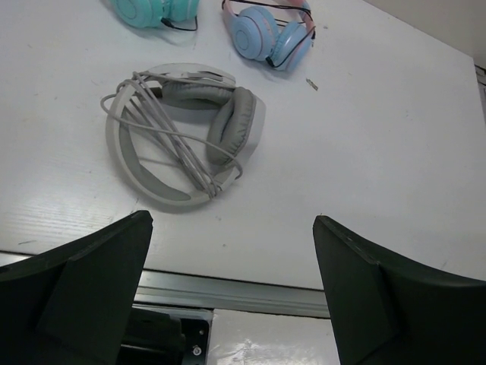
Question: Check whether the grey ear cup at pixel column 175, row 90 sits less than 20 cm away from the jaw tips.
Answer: No.

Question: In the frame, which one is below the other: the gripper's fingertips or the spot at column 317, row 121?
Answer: The gripper's fingertips.

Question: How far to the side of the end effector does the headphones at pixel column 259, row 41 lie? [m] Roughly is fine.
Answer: right: 0.03

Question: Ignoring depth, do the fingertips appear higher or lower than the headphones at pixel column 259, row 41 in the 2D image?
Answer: Lower.

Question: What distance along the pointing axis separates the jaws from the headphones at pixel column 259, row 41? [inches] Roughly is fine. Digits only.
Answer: 16

